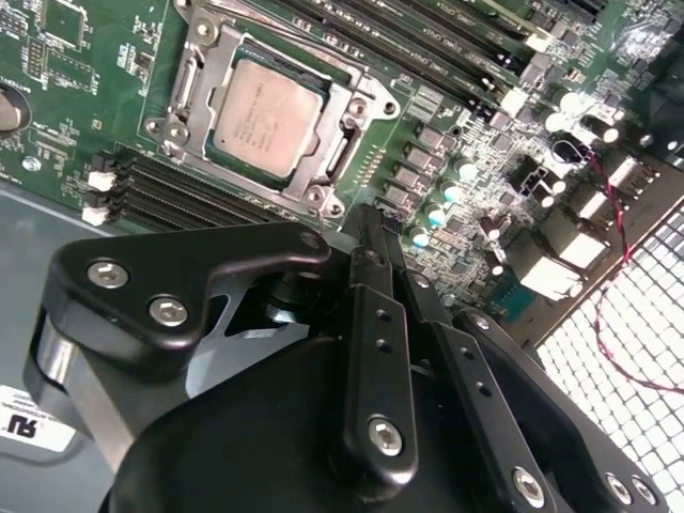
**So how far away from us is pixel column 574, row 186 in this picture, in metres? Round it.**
0.20m.

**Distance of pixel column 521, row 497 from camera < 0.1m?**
Yes.

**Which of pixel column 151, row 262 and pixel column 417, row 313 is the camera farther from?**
Pixel column 417, row 313.

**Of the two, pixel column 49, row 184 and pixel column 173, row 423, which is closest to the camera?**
Pixel column 173, row 423.

